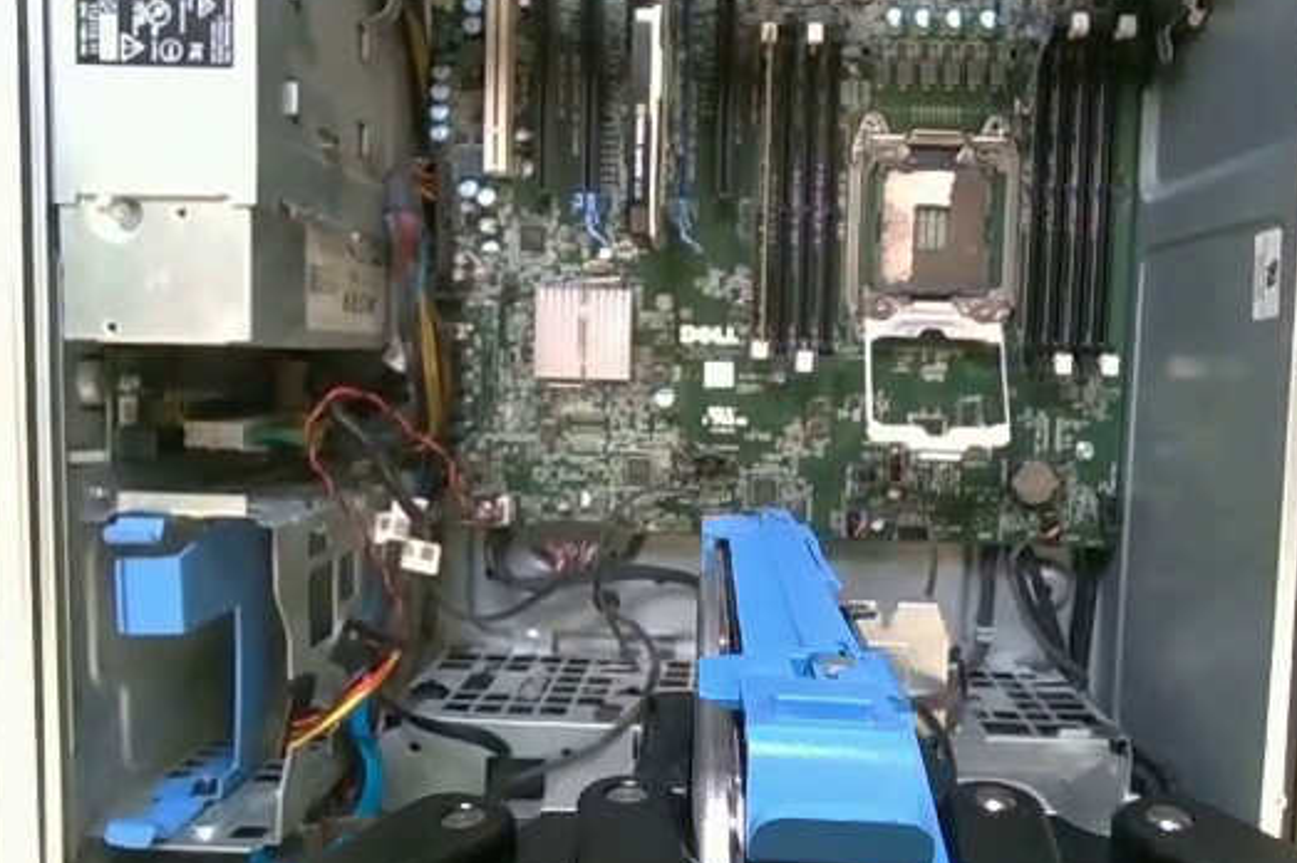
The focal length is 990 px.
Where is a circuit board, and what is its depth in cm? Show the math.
Location: (690, 259)
Endpoints: (448, 181), (1132, 211)
Size in pixels = √((1132 - 448)² + (211 - 181)²) = 685 px
Real size ≈ 31.3 cm
Depth = focal length · real size / size in pixels = 990 · 31.3 / 685 = 45.2 cm
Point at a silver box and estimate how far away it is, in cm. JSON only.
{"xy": [216, 154], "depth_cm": 30.7}
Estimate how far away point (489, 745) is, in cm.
36.8
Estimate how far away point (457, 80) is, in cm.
44.5
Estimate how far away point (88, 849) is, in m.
0.328
